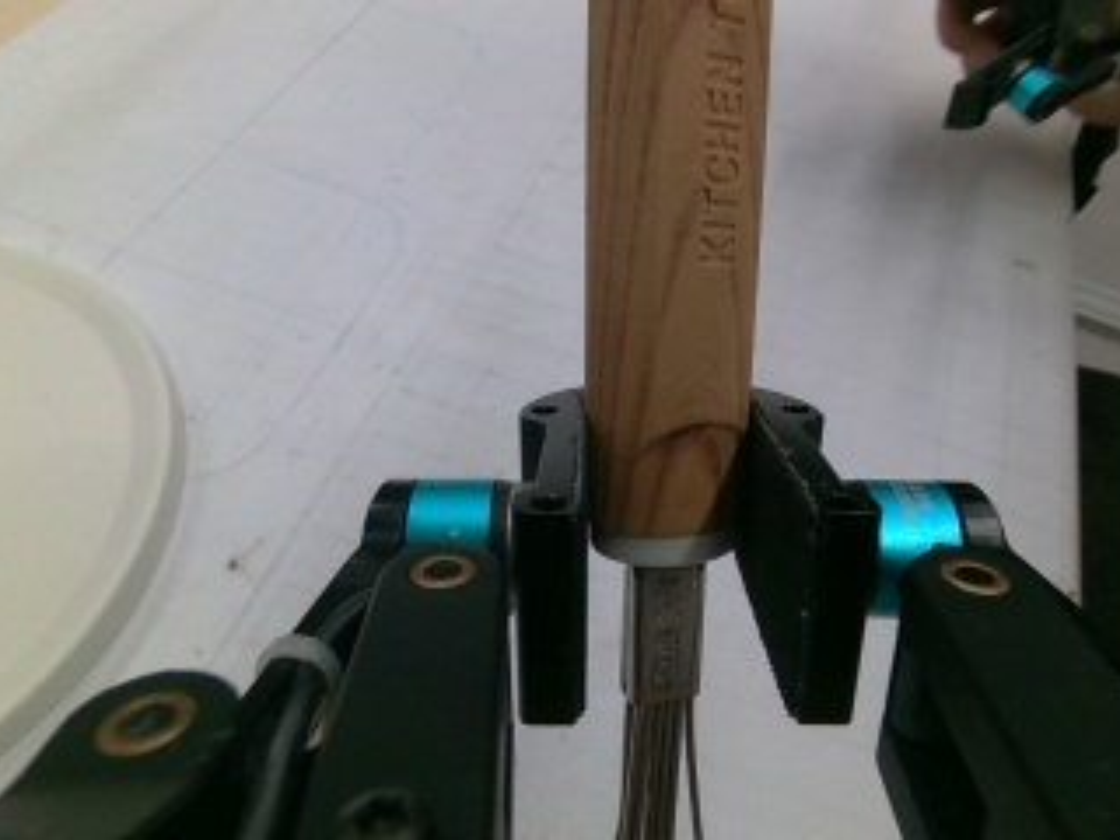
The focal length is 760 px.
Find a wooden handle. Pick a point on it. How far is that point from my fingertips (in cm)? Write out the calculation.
Where the fingertips would meet: pixel (656, 470), depth ~ 11.4 cm
Wooden handle: pixel (680, 50), depth ~ 8.1 cm
Ahead = object depth - fingertip depth = 8.1 - 11.4 = -3.3 cm
Right of the fingertips ~ 0.0 cm
Down from the fingertips ~ -4.7 cm
Straight-line distance = sqrt(ahead**2 + right**2 + down**2) = sqrt((-3.3)**2 + 0.0**2 + (-4.7)**2) = 5.7 cm
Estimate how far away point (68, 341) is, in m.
0.260
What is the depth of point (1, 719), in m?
0.197
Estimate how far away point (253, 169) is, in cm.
32.9
